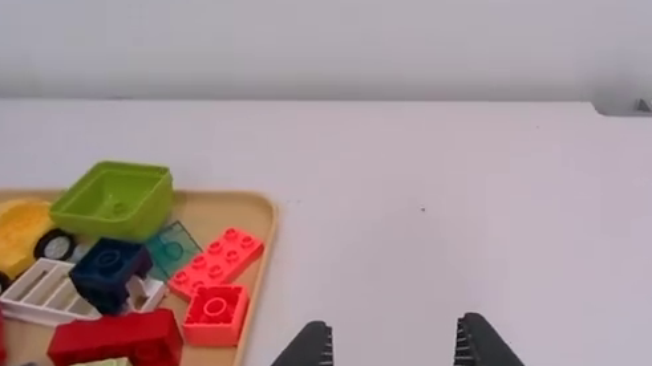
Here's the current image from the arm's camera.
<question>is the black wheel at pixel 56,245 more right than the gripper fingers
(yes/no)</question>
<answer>No.</answer>
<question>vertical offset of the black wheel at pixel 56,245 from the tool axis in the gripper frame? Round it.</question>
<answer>Down by 14cm.</answer>
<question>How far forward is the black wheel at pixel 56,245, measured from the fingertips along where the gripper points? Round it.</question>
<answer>Approximately 23cm.</answer>
